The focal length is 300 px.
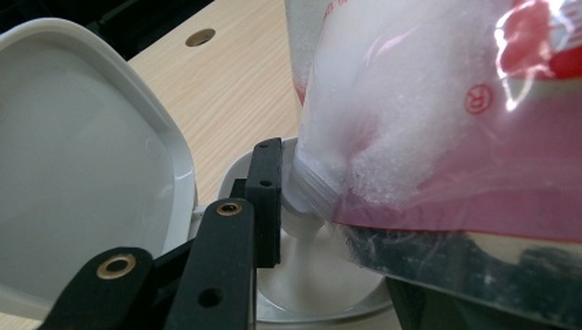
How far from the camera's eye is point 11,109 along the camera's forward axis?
71 millimetres

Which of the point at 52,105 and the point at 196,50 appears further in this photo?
the point at 196,50

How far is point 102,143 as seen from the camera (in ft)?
0.315

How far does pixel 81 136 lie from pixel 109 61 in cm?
2.5

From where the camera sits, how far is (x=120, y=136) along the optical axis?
103mm

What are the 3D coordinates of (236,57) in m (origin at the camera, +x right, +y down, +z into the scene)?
(-0.072, -0.143, 0.393)

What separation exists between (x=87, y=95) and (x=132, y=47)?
3.757 ft

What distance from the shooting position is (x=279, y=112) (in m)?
0.304

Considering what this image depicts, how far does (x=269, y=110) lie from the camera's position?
12.21 inches

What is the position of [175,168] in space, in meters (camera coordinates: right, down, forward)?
(-0.049, 0.001, 0.124)

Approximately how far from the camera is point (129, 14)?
119.2 cm

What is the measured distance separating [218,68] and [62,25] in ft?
1.059

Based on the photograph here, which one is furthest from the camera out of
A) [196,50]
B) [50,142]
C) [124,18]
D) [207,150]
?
[124,18]

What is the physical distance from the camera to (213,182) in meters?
0.268

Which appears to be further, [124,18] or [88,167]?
[124,18]

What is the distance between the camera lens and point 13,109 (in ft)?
0.233

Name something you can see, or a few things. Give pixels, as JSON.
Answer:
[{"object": "round white container", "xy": [234, 176]}]

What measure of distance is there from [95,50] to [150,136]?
36 millimetres
